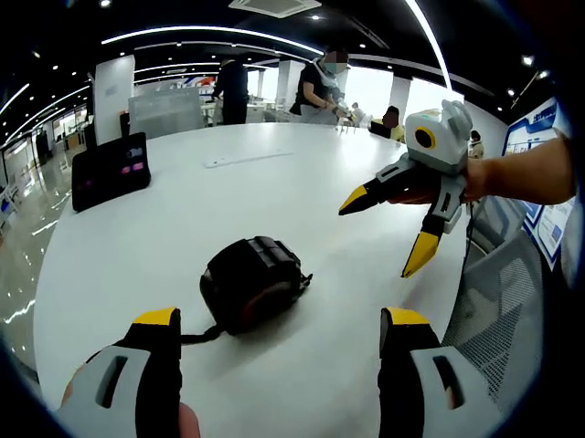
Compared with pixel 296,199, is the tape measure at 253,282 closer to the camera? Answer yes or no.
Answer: Yes.
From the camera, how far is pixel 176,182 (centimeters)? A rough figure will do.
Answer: 39 cm.
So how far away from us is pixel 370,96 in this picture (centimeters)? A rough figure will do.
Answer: 426 cm.
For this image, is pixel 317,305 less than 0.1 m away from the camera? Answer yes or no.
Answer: No.
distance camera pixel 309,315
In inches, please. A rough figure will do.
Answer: 7 in.
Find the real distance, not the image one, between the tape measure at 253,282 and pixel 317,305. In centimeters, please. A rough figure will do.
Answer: 11 cm.
